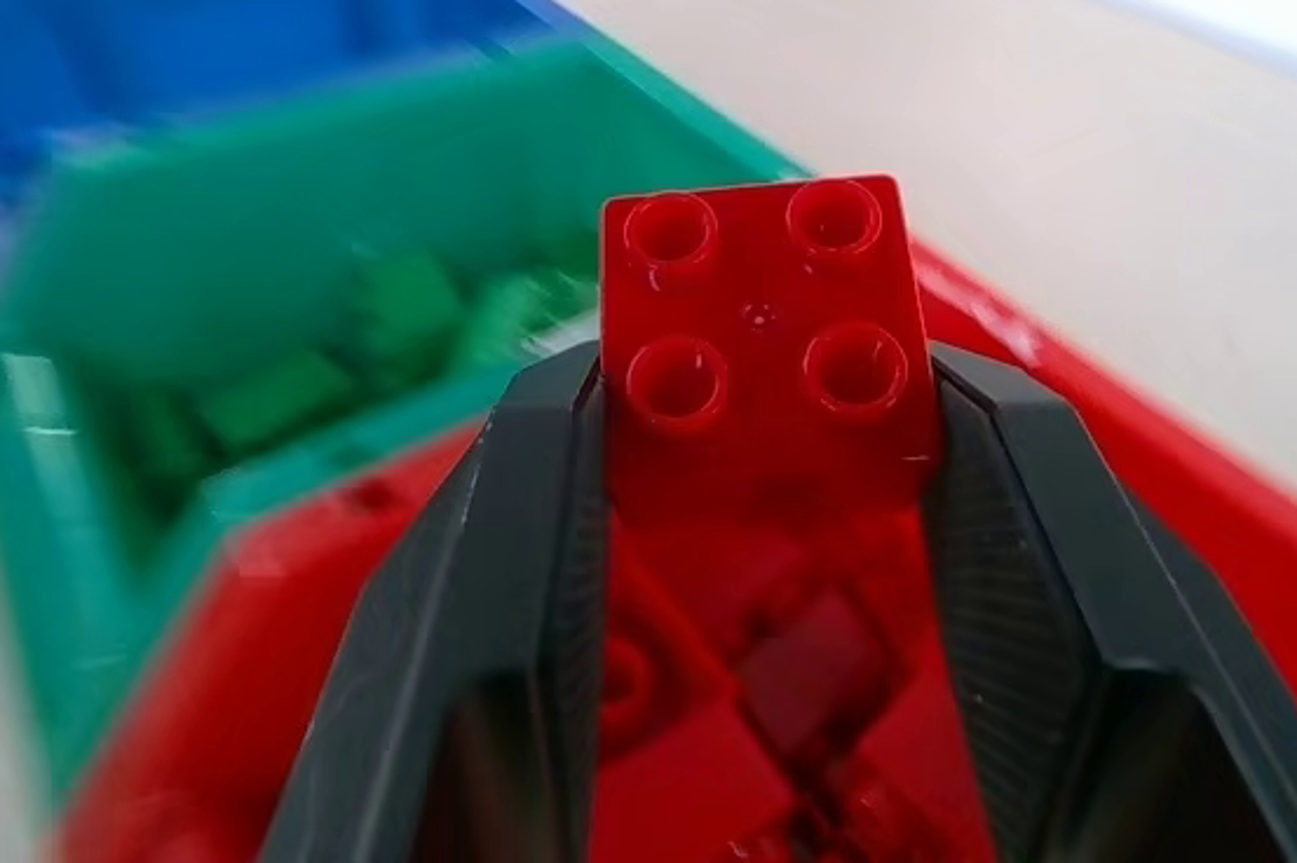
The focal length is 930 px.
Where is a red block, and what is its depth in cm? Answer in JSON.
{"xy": [765, 359], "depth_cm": 8.8}
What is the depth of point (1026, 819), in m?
0.065
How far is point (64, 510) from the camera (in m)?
0.168
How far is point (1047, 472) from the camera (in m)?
0.069
